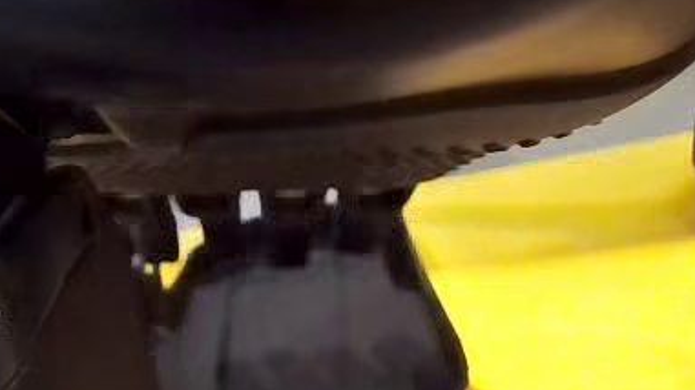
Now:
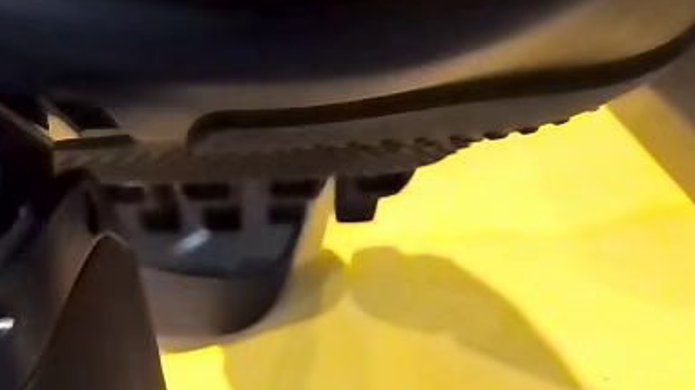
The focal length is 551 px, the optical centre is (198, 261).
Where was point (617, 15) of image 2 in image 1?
on the gripper
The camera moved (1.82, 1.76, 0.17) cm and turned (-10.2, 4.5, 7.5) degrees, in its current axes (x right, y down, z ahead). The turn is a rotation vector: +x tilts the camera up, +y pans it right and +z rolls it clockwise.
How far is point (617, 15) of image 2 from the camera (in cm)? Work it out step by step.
Match in image 1: it moves with the camera, so can't triangulate
Estimated depth ~ 5.6 cm
